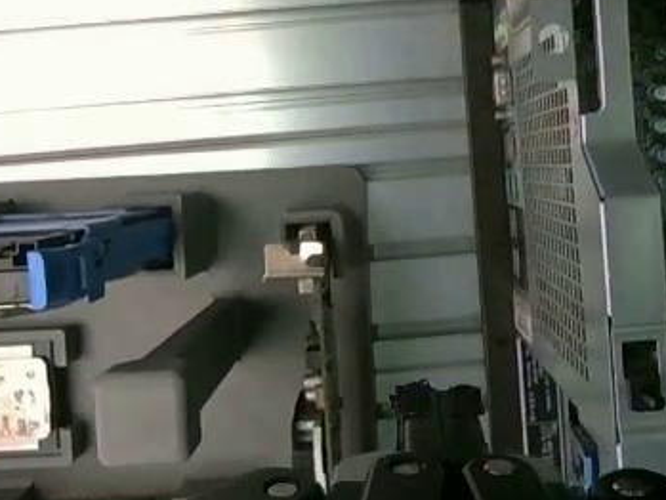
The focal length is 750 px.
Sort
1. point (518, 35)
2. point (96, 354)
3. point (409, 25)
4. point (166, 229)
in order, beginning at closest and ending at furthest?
point (518, 35)
point (166, 229)
point (409, 25)
point (96, 354)

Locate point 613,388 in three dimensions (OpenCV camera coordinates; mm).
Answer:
(78, 38, 206)

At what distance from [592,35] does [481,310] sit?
176 mm

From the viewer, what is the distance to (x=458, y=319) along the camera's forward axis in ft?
1.230

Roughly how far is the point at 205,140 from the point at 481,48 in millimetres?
142

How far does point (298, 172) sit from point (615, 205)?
0.642 ft

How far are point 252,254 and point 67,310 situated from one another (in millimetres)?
95

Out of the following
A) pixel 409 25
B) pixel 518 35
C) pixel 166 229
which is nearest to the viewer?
pixel 518 35

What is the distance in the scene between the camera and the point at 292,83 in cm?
36.7

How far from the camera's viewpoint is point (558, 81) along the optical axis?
0.212 meters

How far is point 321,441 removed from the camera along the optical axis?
12.02 inches

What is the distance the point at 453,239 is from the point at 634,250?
172 mm

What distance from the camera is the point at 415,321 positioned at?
1.237 ft

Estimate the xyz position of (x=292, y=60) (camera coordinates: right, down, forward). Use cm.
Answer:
(-1.9, -9.3, 36.6)

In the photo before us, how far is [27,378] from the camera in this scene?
0.371m

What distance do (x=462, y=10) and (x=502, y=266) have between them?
12.3 cm

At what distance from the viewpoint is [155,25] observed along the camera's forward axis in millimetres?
369

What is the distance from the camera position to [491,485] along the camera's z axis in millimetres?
106

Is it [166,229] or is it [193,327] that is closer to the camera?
[193,327]

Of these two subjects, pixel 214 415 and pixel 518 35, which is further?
pixel 214 415

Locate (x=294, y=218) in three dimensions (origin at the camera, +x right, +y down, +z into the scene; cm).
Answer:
(-1.6, -1.4, 33.0)

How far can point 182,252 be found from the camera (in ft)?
1.099
